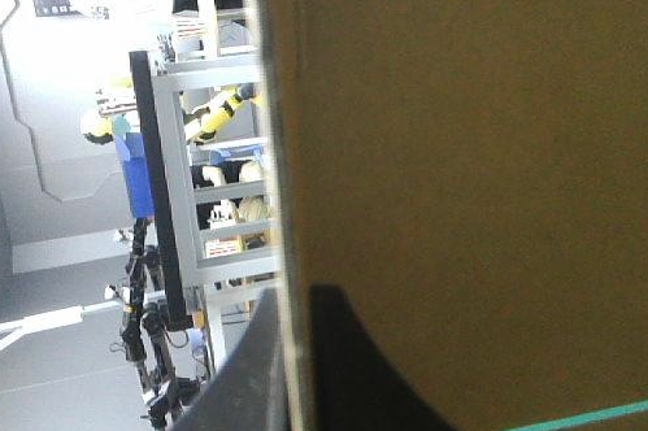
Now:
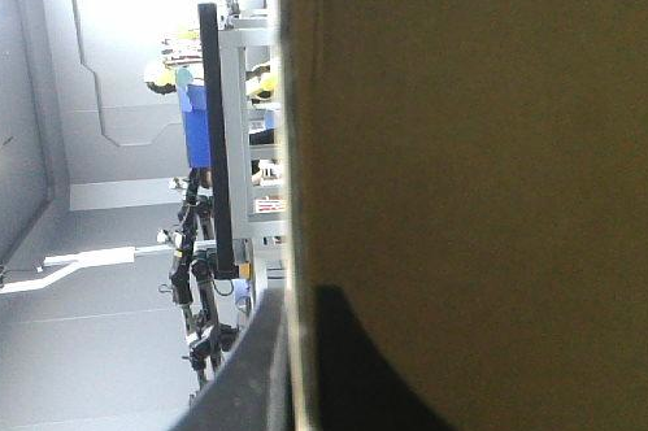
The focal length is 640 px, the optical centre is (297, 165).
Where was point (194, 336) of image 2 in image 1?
[150, 394]
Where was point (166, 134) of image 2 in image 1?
[108, 185]
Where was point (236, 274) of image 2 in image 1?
[190, 324]
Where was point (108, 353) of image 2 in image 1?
[63, 420]
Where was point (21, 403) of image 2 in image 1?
out of view
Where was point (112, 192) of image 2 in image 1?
[56, 250]
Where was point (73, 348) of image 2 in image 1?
[24, 419]
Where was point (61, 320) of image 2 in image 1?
[10, 390]
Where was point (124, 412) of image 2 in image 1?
out of view
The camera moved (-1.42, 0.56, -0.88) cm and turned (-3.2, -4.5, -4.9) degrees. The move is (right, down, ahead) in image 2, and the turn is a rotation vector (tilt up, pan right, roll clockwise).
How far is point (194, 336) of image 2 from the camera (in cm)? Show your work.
In image 1: (150, 394)
Lens distortion: small
Without the rotation = (150, 394) rotated by (3.2, 4.5, 4.9) degrees = (187, 340)
Shift in x = 187 − 194 = -7 px, too small to triangulate
Depth ≈ 190.3 cm
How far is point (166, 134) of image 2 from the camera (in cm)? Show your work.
In image 1: (108, 185)
Lens distortion: small
Without the rotation = (108, 185) rotated by (3.2, 4.5, 4.9) degrees = (162, 135)
Shift in x = 162 − 166 = -4 px, too small to triangulate
Depth ≈ 457.6 cm
